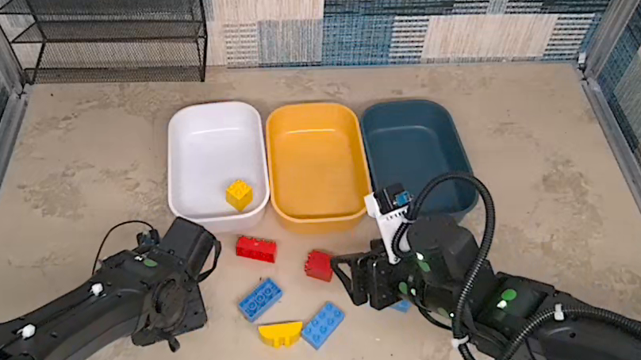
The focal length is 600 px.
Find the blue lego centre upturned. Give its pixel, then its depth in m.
(262, 297), 0.908 m
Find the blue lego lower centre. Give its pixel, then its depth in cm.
(327, 320), 88.7 cm
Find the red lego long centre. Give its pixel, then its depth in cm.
(246, 247), 95.4 cm
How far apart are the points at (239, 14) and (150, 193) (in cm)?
38.5
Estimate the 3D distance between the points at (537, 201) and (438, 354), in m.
0.336
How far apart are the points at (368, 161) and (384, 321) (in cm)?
25.7
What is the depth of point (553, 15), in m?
1.185
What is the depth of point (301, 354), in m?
0.871
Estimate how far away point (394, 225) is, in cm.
74.3
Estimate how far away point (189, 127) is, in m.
1.105
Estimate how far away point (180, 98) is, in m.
1.187
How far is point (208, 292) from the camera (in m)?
0.934
